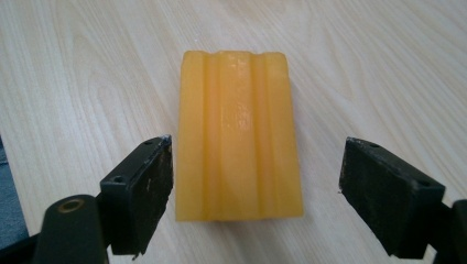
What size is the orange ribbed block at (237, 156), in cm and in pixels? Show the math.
Physical size ≈ 10.3 cm
Endpoints: (235, 52), (239, 219)
Size in pixels = √((239 − 235)² + (219 − 52)²) = 167 px
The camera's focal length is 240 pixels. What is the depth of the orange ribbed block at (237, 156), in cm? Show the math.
Depth = focal length × physical size ÷ size in pixels = 240 × 10.3 ÷ 167 = 14.8 cm
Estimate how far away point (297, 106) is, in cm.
18.2
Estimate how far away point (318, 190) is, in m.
0.17
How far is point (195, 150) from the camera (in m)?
0.14
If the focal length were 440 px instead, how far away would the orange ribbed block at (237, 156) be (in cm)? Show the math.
Depth = focal length × physical size ÷ size in pixels = 440 × 10.3 ÷ 167 = 27.1 cm
